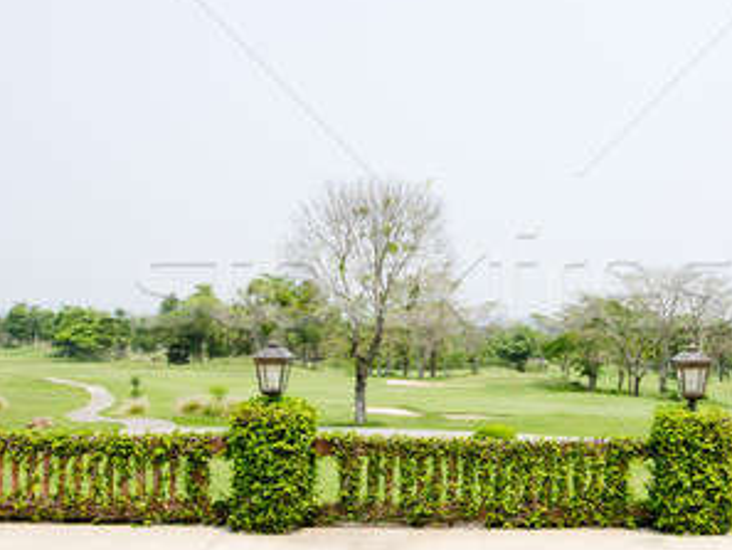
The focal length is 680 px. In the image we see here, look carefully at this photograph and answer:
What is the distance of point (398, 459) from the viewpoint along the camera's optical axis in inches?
300

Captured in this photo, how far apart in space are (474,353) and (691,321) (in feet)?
68.3

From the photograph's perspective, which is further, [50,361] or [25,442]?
[50,361]

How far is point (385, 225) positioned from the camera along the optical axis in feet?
71.4

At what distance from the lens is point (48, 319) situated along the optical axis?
8014 cm

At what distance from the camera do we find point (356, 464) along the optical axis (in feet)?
25.0

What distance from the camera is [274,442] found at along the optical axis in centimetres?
735

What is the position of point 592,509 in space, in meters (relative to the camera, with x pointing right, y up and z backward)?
(2.51, -2.58, -7.13)

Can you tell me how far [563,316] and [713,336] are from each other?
32.0 ft

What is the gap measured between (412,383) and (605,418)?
19240mm

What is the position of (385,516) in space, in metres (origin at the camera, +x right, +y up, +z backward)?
(0.26, -2.65, -7.47)

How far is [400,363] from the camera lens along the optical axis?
5987cm

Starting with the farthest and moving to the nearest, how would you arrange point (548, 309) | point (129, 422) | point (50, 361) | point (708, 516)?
point (50, 361), point (548, 309), point (129, 422), point (708, 516)

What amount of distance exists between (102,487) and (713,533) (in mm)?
6612

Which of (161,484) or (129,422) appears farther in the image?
(129,422)

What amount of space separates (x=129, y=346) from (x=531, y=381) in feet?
139

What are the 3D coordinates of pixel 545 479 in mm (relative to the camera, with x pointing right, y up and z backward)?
(2004, -2264, -7235)

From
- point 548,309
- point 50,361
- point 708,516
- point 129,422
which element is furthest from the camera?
point 50,361

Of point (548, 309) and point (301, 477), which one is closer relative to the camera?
point (301, 477)

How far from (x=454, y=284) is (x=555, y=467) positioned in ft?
50.4

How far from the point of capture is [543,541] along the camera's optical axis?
6735 mm

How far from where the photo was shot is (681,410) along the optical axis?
7.01 meters

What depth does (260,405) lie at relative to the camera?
758cm
